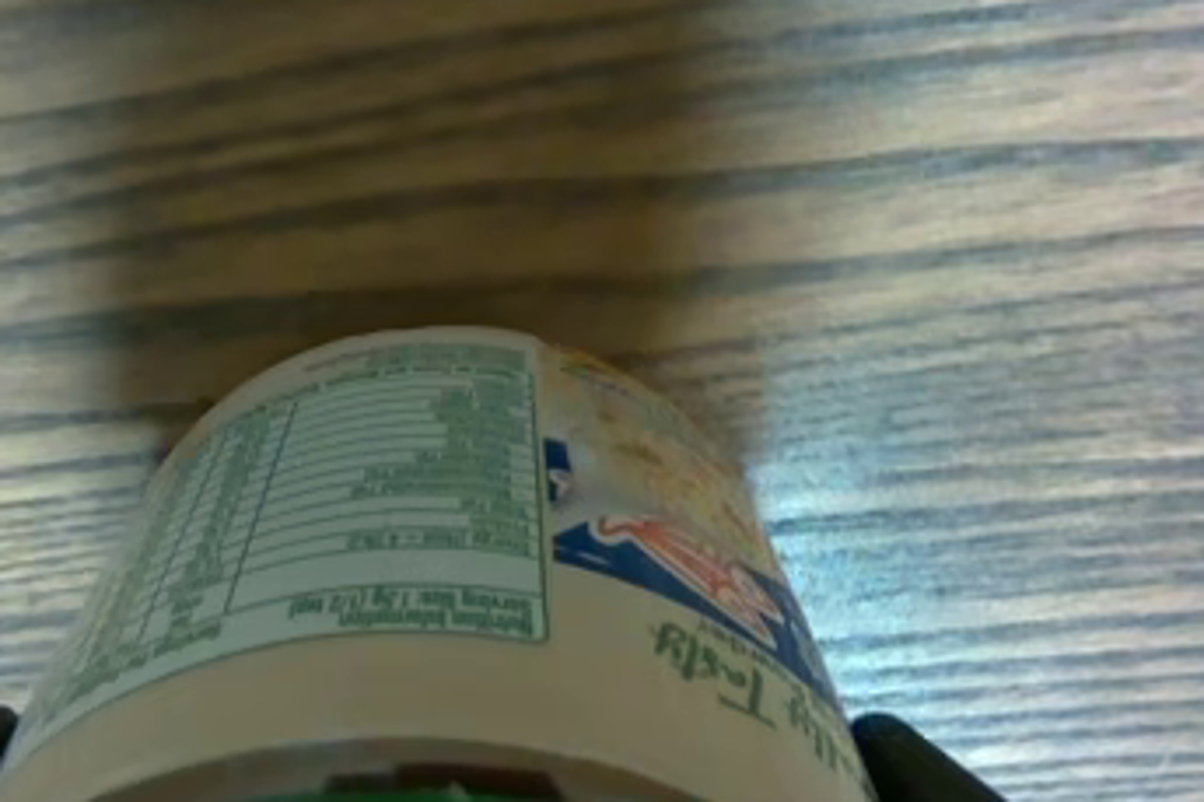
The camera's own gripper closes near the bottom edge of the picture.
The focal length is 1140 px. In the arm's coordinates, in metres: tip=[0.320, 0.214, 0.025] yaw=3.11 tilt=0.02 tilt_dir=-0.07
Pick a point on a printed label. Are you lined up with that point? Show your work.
Printed label: pixel (446, 590)
Spot straight below the gripper: (471, 556)
Gap right in the image ≈ -0.001 m
Gap up in the image ≈ 0.028 m (measured parallel to the ground, though from here the point appears below the landing spot)
Image right, in the arm's axes = (cos(yaw), sin(yaw)) = (cos(3.11), sin(3.11)) = (-1.000, 0.032)
Image up, in the arm's axes = (-sin(yaw), cos(yaw)) = (-0.032, -1.000)
Move = gap right * image right + gap up * image up = -0.001 * (-1.000, 0.032) + 0.028 * (-0.032, -1.000) = (0.000, -0.028) m
Target = tip + move = (0.320, 0.214) + (0.000, -0.028) = (0.320, 0.186) m
Distance to move = sqrt(0.000^2 + (-0.028)^2) = 0.028 m
Lined up (within 0.02 m)? 0.028 >= 0.02, so no
